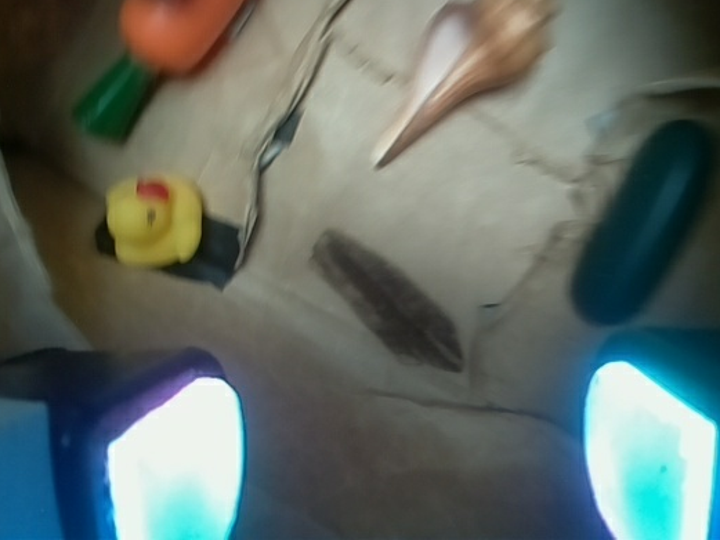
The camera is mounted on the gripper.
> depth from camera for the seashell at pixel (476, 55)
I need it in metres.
Around 0.140 metres.
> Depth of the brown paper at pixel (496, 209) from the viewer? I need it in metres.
Depth: 0.164 metres.
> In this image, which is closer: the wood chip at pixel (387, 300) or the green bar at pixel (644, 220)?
Looks like the green bar.
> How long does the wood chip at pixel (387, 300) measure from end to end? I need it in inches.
It's about 2.8 inches long.
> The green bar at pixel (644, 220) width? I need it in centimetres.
About 2.6 centimetres.
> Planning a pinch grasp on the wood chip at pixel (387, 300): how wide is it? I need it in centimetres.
That'd be about 2.3 centimetres.
